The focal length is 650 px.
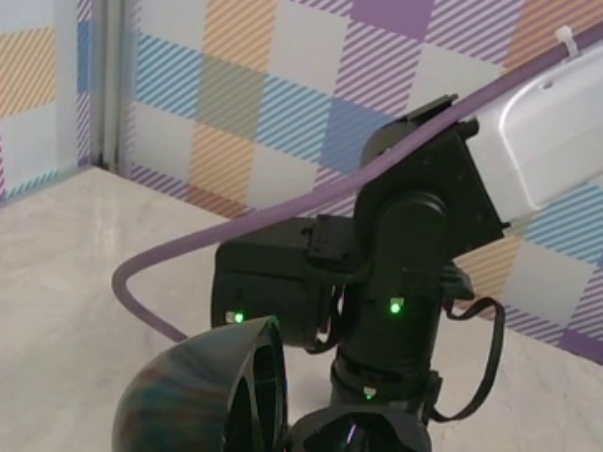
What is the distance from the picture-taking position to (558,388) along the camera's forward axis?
62.7 cm

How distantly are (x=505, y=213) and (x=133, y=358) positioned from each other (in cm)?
36.9

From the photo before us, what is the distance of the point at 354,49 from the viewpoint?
754 mm

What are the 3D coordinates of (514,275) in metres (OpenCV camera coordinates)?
(0.256, 0.059, 0.765)

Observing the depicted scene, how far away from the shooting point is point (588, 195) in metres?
0.698

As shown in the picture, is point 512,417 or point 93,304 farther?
point 93,304

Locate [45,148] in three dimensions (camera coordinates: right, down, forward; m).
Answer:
(-0.310, -0.092, 0.832)

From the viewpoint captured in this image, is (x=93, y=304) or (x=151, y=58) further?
(x=151, y=58)

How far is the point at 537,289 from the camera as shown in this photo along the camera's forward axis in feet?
2.491

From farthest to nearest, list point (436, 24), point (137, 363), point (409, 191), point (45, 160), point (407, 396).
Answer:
1. point (45, 160)
2. point (436, 24)
3. point (137, 363)
4. point (407, 396)
5. point (409, 191)

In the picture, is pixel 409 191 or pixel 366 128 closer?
pixel 409 191

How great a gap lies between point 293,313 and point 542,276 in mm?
495

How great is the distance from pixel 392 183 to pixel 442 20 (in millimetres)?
448

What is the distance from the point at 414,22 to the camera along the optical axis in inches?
28.20

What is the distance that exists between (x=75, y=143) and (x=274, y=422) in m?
0.853

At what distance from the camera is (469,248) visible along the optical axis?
31.7 cm

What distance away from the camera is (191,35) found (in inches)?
32.76

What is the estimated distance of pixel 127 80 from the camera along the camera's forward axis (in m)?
0.888

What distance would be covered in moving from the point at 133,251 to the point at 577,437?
48.3 cm

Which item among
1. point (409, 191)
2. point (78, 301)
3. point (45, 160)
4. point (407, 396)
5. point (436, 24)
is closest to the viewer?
point (409, 191)

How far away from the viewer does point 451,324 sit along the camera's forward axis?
0.694m

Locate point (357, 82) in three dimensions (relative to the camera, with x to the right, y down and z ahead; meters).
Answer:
(0.067, -0.164, 0.766)

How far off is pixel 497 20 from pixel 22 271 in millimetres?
535
